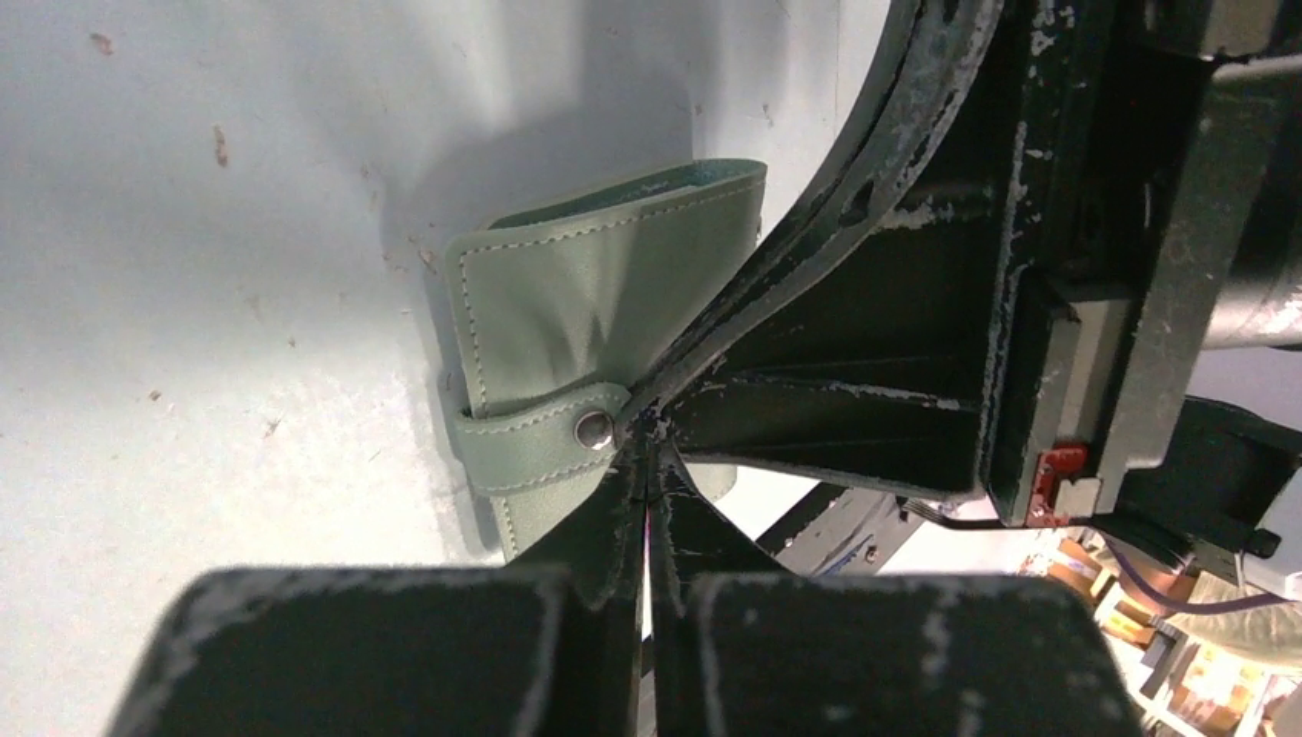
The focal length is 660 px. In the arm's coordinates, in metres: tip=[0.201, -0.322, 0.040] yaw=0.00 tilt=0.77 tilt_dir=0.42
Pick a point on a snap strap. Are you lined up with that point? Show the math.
Snap strap: at (528, 438)
Spot straight below the gripper: (617, 430)
Error right in the picture ≈ -0.020 m
Error up in the picture ≈ 0.004 m
Picture right, in the arm's axes = (cos(yaw), sin(yaw)) = (cos(0.00), sin(0.00)) = (1.000, 0.000)
Picture up, in the arm's axes = (-sin(yaw), cos(yaw)) = (0.000, 1.000)
Move = error right * picture right + error up * picture up = -0.020 * (1.000, 0.000) + 0.004 * (0.000, 1.000) = (-0.020, 0.004) m
New position = tip + move = (0.201, -0.322) + (-0.020, 0.004) = (0.181, -0.318) m
Distance to move = sqrt((-0.020)^2 + 0.004^2) = 0.02040 m
Lined up (within 0.02 m)? 0.02040 >= 0.02, so no
